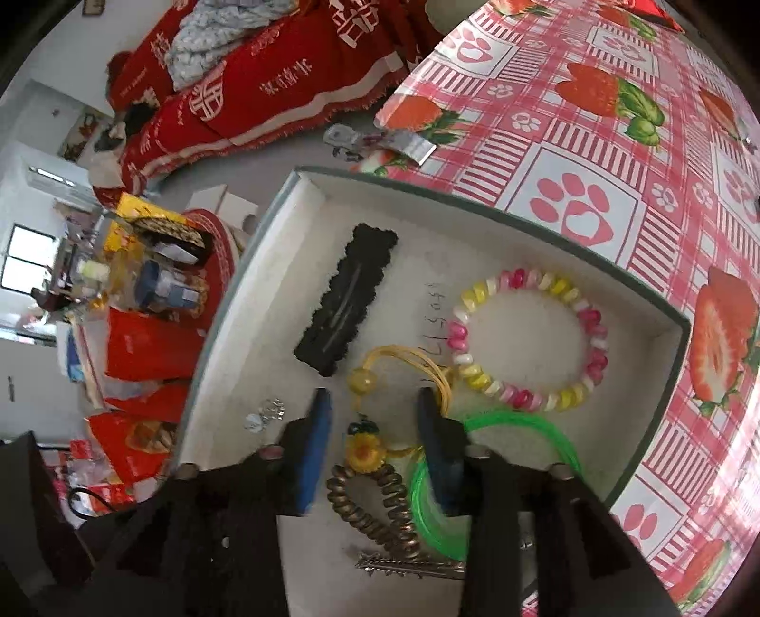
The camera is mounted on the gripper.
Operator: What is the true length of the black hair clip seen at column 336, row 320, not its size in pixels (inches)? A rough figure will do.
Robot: 3 in.
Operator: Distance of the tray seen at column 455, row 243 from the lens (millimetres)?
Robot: 132 mm.
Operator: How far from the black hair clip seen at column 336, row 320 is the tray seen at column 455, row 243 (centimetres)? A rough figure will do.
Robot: 7 cm.
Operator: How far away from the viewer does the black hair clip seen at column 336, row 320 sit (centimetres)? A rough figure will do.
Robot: 15 cm.
